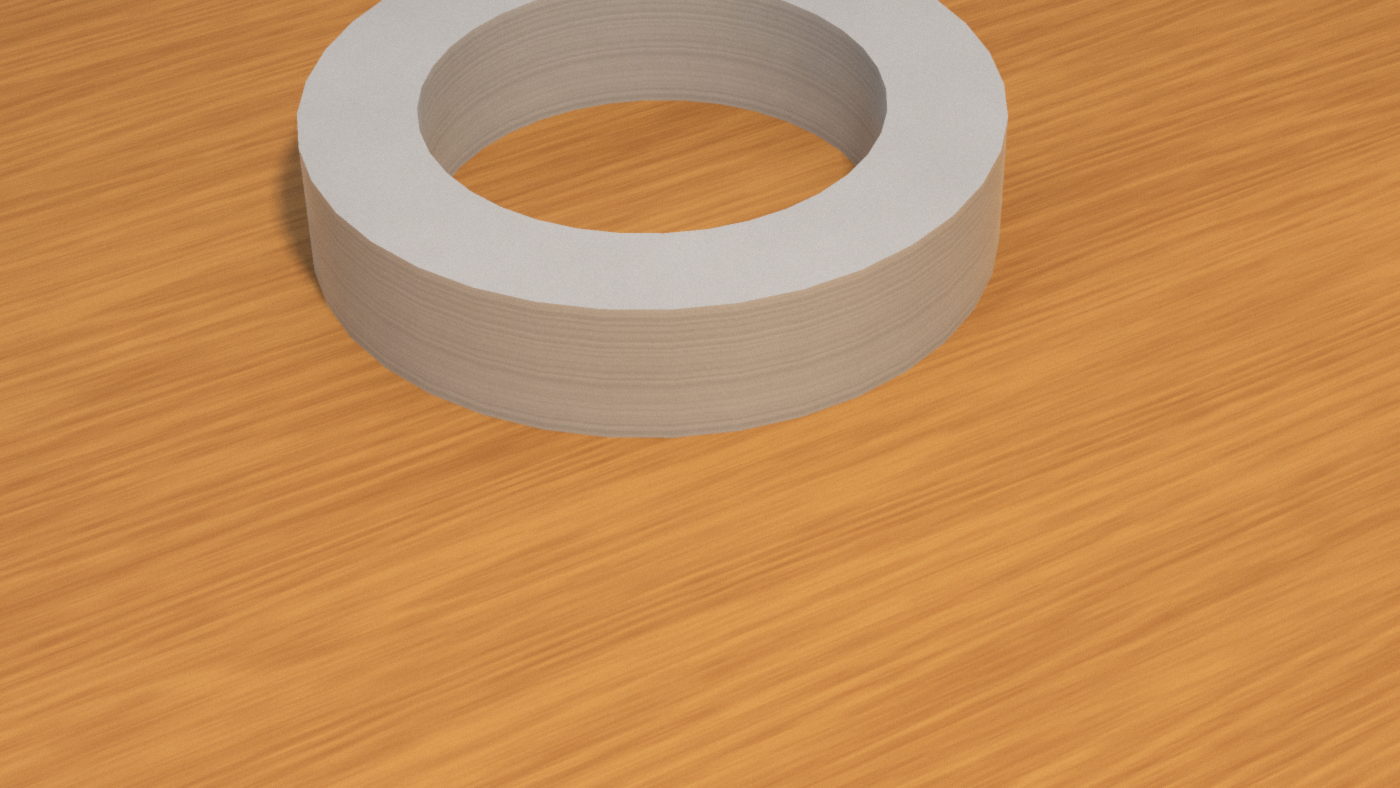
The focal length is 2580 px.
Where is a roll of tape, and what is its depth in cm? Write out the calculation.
Pixel: (652, 298)
Endpoints: (308, 219), (1000, 219)
Span in the image = 1000 - 308 = 692 px
Real span ~ 10.9 cm
Distance = focal length * real span / span in the image = 2580 * 10.9 / 692 = 40.6 cm
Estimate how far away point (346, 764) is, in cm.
33.7
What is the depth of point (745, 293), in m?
0.376
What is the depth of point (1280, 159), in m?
0.445
